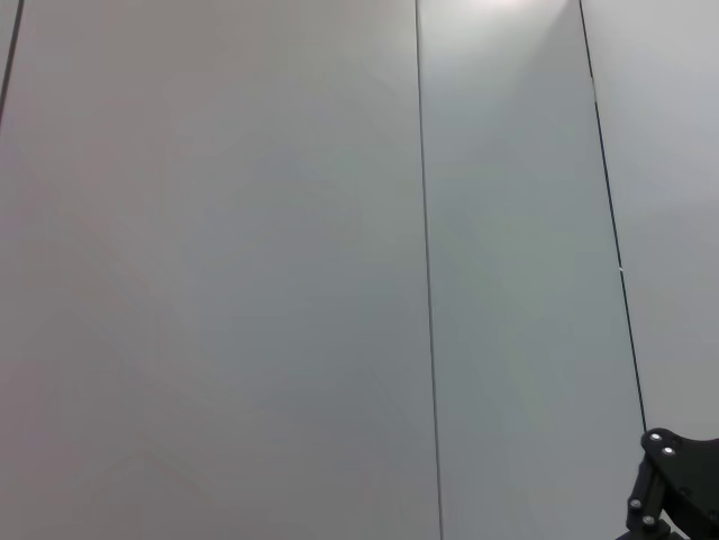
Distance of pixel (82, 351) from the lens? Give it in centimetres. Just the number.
42.2
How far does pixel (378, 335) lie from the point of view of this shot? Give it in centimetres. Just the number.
58.7
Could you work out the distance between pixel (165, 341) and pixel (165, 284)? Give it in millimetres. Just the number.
40
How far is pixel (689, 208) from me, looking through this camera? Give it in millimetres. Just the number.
876
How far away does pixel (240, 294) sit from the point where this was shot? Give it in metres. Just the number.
0.508
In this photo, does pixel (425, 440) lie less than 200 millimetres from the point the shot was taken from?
Nope.
